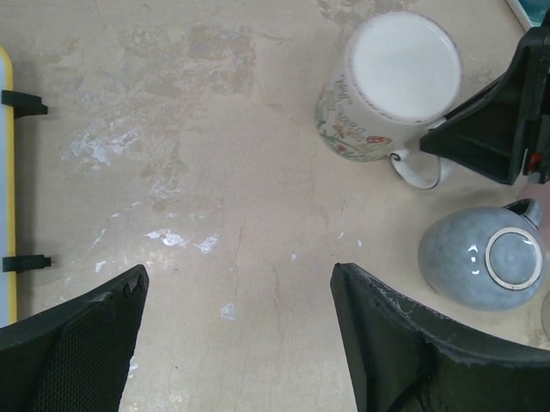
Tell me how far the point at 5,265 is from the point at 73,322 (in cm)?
28.6

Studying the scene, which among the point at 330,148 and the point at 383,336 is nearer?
the point at 383,336

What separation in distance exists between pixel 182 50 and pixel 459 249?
339 mm

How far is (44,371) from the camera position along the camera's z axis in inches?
3.04

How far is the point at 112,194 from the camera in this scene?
1.197 ft

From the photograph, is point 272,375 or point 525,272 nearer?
point 525,272

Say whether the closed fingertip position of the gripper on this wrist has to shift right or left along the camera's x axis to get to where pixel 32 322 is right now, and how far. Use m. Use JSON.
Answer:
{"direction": "left", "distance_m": 0.048}

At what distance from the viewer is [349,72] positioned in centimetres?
29.8

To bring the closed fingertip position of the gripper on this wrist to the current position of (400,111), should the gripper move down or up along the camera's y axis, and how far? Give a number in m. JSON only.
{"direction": "up", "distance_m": 0.101}

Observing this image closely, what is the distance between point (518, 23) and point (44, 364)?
22.46 inches

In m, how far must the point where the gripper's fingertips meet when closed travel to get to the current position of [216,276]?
0.23

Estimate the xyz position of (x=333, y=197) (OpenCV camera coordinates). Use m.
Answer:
(0.061, -0.009, 0.392)

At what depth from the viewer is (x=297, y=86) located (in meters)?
0.41

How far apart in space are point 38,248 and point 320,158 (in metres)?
0.30

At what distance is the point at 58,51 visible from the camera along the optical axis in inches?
14.93

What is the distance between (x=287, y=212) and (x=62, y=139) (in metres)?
0.24

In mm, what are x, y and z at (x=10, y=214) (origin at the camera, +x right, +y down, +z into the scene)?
(-236, 7, 322)

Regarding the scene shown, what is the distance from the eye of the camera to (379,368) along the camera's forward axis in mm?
109

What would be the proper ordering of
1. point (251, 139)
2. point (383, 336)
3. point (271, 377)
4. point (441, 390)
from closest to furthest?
1. point (441, 390)
2. point (383, 336)
3. point (271, 377)
4. point (251, 139)

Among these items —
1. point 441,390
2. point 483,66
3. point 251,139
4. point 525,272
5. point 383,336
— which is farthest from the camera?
point 483,66

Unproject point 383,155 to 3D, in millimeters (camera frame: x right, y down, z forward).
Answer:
(111, -51, 379)

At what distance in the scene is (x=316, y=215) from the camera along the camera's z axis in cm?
38.7

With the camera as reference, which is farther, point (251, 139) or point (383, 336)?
point (251, 139)

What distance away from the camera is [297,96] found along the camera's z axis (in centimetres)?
40.4

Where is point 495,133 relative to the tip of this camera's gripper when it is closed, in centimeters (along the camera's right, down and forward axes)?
(16.3, -7.7, 11.0)

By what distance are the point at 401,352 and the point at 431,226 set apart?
31.8cm

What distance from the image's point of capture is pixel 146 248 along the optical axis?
1.186 feet
